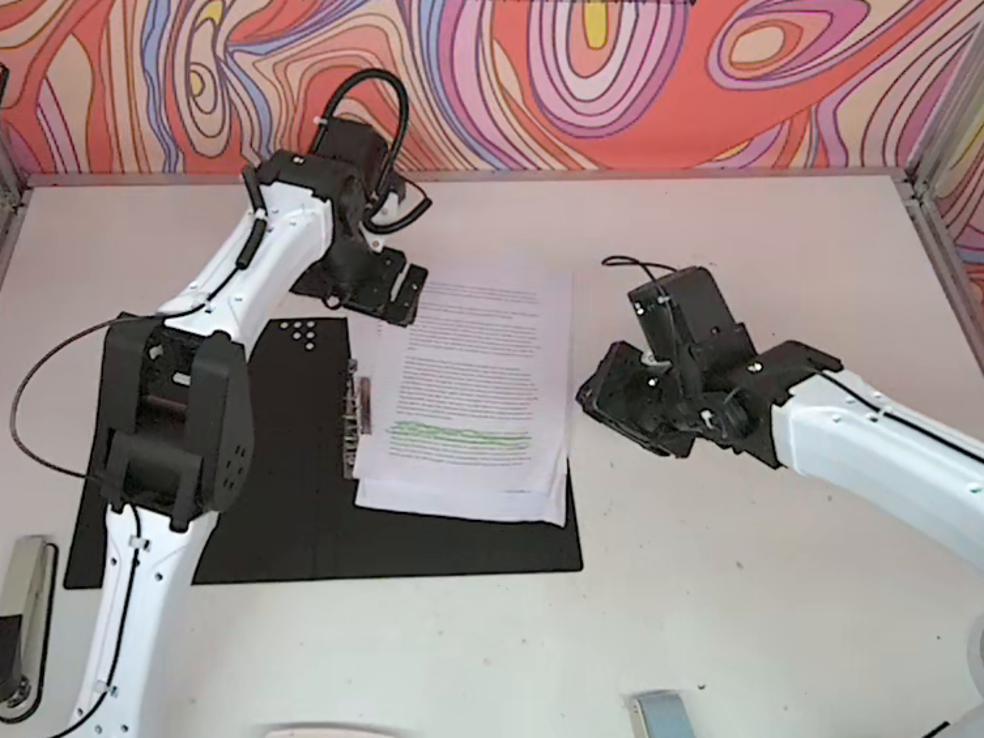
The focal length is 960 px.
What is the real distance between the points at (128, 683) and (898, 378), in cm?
84.2
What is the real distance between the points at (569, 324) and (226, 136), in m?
0.50
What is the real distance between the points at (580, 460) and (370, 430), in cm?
21.7
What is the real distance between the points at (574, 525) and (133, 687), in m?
0.45
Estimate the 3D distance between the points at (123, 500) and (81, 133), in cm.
70.9
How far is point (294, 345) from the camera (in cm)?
107.2
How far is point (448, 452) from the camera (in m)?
0.98
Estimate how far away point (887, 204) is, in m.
1.24
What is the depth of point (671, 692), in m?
0.84
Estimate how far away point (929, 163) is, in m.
1.25
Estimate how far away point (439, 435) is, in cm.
99.2
